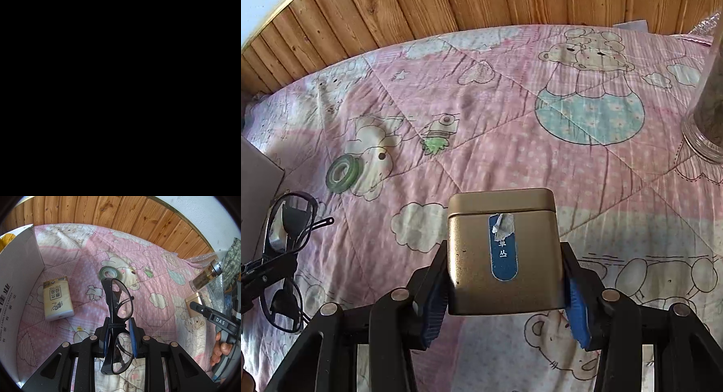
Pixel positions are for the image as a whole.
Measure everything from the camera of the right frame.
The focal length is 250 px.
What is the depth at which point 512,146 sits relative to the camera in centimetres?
21.8

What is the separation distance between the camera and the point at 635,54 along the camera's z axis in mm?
236

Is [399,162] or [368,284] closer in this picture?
[368,284]

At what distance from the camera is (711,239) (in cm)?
13.1

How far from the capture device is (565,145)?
0.21m

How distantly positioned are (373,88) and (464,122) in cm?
19.8

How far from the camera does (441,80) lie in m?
0.29

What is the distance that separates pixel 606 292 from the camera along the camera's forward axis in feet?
0.24

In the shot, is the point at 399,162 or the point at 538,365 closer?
the point at 538,365

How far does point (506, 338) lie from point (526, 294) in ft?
0.29

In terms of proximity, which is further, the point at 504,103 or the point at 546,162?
the point at 504,103

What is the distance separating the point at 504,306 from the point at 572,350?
9.3 cm

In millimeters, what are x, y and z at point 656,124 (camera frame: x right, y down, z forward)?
(166, -67, 188)

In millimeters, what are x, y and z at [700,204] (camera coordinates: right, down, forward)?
(178, 10, 146)

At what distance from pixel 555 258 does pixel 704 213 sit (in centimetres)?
15.9

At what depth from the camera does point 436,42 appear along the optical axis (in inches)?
13.42

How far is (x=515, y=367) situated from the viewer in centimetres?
14.0
